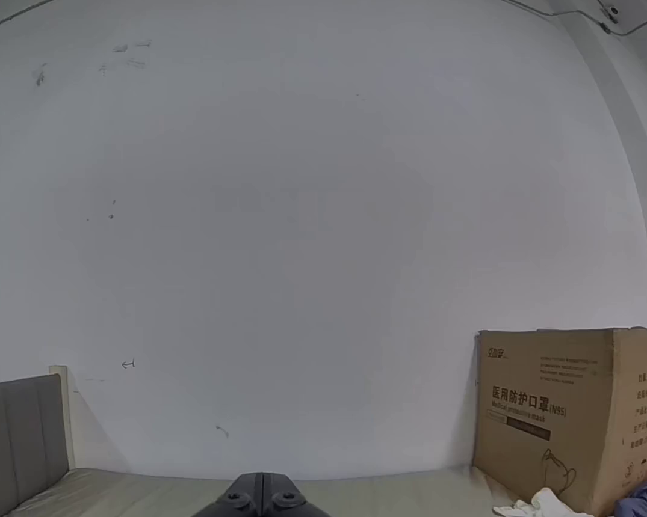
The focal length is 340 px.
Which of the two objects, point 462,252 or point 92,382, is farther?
point 462,252

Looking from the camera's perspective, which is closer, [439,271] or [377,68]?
[439,271]

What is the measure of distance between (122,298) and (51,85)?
1229 mm

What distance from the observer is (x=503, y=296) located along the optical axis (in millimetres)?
1228

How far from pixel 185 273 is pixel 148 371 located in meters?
0.362

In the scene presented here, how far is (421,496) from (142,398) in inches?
37.85

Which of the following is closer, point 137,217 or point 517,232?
point 137,217

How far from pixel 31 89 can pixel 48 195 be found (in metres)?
0.738

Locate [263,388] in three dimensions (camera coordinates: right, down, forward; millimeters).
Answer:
(-187, 420, 1034)

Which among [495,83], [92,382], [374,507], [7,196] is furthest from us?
[495,83]

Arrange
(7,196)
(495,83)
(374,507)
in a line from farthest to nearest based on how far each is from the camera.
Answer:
(495,83), (7,196), (374,507)

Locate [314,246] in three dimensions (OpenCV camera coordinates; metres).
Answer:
(-0.030, -0.042, 1.167)

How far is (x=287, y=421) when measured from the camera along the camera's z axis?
1018 millimetres

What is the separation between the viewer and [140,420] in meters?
0.944

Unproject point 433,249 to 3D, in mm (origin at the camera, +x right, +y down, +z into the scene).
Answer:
(402, -44, 1226)

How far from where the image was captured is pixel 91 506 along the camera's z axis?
59.4 cm

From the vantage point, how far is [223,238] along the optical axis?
1131mm

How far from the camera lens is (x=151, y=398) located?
970 millimetres

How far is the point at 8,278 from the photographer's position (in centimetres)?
97.7

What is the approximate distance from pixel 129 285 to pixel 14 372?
0.636 metres

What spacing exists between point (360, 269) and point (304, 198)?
1.033 feet

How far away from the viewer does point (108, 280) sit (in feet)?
3.418

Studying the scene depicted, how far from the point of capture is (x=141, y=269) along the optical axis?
3.505ft
